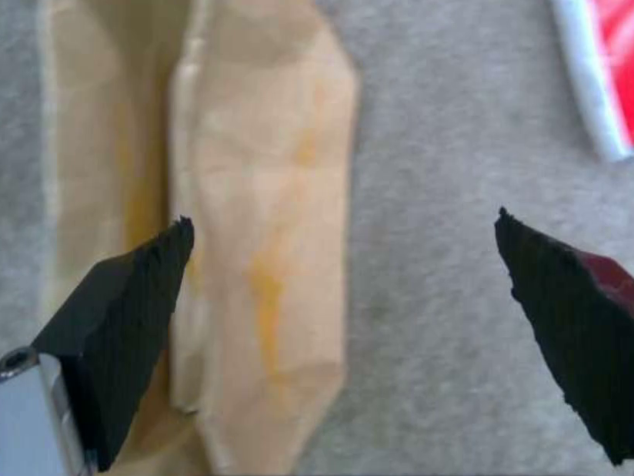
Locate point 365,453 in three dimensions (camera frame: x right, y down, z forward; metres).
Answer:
(0.024, 0.079, 0.183)

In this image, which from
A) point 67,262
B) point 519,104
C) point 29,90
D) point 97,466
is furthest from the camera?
point 29,90

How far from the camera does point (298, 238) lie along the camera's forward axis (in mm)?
172

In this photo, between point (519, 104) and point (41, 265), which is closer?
point (519, 104)

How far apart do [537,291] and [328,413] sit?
0.376 feet

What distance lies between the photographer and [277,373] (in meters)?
0.162

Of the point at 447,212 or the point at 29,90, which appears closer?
the point at 447,212

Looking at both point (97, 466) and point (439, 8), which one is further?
point (439, 8)

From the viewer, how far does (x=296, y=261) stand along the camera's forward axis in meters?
0.172

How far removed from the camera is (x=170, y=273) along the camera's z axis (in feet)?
0.350

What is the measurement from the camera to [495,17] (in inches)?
6.52

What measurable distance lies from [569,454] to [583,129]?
4.26 inches

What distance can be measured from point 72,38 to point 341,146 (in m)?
0.110

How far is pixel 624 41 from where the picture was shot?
13.8 centimetres

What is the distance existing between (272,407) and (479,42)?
150mm

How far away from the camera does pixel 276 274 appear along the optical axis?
0.167m

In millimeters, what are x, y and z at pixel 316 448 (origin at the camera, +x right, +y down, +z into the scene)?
(0, 79, 188)

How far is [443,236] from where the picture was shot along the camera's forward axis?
17.3 centimetres

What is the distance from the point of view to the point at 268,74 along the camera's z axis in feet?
0.497

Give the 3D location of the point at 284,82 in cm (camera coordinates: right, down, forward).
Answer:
(-1.4, -4.9, 15.7)

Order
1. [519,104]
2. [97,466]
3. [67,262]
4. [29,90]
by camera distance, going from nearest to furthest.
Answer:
[97,466] → [67,262] → [519,104] → [29,90]

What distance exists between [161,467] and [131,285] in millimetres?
77

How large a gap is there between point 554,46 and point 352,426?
0.525 ft
